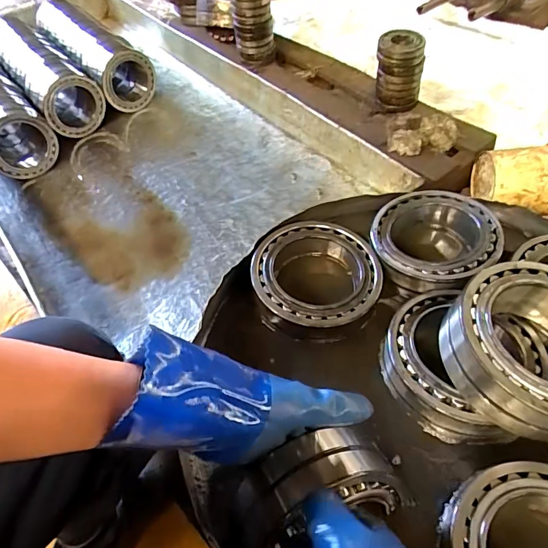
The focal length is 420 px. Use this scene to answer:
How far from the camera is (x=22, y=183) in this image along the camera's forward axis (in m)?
1.04

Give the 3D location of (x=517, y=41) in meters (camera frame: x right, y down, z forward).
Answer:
(0.847, -0.810, 1.465)

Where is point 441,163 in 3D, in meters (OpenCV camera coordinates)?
(0.405, -0.268, 1.018)

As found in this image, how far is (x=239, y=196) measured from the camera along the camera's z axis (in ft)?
3.14

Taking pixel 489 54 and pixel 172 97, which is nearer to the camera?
pixel 172 97

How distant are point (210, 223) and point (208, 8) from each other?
69.6 centimetres

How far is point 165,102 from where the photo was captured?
1.20m

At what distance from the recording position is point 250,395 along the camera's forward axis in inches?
13.11

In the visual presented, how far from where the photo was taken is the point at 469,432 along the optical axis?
16.55 inches

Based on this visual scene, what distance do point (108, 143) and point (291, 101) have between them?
0.51m

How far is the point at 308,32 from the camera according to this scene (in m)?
1.45

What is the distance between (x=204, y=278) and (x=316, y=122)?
0.46m

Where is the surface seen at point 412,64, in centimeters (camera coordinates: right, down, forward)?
(33.6, -50.8, 102.0)

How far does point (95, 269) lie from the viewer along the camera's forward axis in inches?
35.33

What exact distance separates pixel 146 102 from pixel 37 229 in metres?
0.46

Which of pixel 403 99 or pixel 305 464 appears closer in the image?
pixel 305 464

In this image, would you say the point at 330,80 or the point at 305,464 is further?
the point at 330,80

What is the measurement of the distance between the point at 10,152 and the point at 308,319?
0.95 meters

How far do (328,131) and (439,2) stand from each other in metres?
0.87

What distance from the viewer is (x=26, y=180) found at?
1029 millimetres

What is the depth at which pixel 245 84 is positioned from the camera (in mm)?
1104

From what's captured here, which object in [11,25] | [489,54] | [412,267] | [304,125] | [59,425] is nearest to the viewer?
[59,425]

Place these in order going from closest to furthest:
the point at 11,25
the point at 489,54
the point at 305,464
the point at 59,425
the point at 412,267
the point at 59,425, the point at 305,464, the point at 412,267, the point at 11,25, the point at 489,54
